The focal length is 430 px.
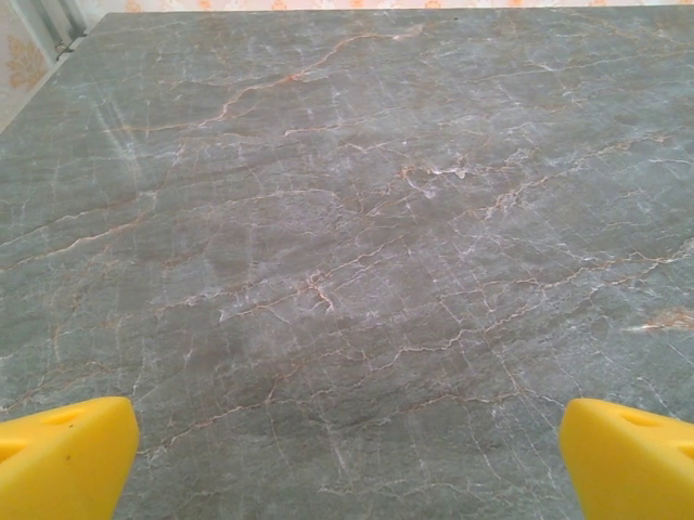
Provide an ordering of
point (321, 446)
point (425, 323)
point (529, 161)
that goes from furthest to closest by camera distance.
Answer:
point (529, 161), point (425, 323), point (321, 446)

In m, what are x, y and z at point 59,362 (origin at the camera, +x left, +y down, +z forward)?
(0.121, 0.043, 0.180)

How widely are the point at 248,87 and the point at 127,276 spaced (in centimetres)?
17.1

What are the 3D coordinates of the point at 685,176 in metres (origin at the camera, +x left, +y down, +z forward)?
(-0.191, -0.047, 0.234)

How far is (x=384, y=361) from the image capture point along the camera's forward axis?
17.5 centimetres

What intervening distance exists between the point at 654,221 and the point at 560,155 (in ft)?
0.203

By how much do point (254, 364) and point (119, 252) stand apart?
9.8cm

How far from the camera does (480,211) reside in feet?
0.734

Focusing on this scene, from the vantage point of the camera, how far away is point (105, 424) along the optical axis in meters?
0.085

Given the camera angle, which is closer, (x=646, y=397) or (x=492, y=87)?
(x=646, y=397)

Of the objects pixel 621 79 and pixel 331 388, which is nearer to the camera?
pixel 331 388

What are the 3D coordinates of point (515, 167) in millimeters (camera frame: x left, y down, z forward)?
(-100, -54, 244)

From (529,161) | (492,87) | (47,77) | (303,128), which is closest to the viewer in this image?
(529,161)

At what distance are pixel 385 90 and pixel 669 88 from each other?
192mm

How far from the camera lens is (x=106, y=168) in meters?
0.257

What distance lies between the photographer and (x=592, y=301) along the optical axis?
7.42 inches

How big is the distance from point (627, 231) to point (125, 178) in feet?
0.907

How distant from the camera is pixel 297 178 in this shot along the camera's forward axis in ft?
0.805

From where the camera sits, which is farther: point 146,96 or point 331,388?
point 146,96

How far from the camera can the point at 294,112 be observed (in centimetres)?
28.5

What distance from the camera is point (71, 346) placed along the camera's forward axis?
0.185 metres

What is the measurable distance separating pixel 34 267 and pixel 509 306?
9.10 inches

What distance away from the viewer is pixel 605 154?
9.75 inches
